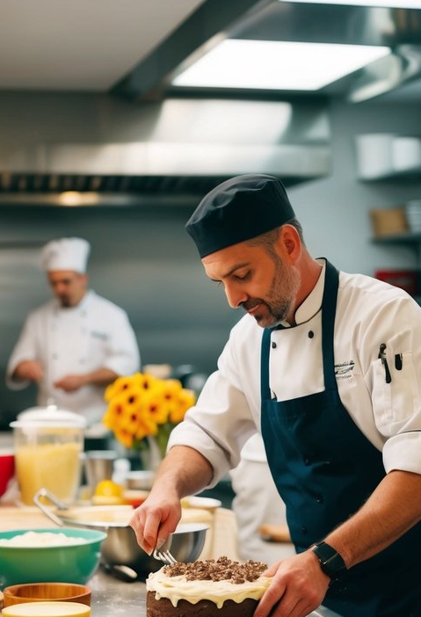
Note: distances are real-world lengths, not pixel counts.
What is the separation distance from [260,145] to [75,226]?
4.35 feet

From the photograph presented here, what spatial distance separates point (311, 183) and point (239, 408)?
4.49 metres

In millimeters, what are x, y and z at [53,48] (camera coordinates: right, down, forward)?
(-640, -1057, 4625)

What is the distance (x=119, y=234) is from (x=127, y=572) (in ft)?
14.9

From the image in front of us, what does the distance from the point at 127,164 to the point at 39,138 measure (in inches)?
18.6

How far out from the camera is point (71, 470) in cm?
340

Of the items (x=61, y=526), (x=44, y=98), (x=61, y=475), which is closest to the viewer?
(x=61, y=526)

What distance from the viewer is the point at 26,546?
2.25m

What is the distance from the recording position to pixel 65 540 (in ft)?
7.75

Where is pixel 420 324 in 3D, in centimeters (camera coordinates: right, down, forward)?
(43, 3, 231)

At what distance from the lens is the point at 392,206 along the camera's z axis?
715 centimetres

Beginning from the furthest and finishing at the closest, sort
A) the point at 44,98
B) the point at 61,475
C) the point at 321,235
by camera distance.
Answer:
the point at 321,235 > the point at 44,98 > the point at 61,475

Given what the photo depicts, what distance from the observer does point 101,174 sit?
19.5ft

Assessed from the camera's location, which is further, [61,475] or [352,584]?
[61,475]

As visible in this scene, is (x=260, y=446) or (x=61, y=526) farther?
(x=260, y=446)

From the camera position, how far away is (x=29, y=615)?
1.89 m

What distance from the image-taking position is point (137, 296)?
22.7ft

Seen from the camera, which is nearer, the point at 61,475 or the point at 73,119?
the point at 61,475

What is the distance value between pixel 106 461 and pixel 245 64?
1509mm

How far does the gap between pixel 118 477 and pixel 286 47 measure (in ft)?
5.02

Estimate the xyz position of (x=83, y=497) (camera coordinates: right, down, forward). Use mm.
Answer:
(-401, 600, 3537)

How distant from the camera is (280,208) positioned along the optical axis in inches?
95.3

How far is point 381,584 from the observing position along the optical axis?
2.30 m
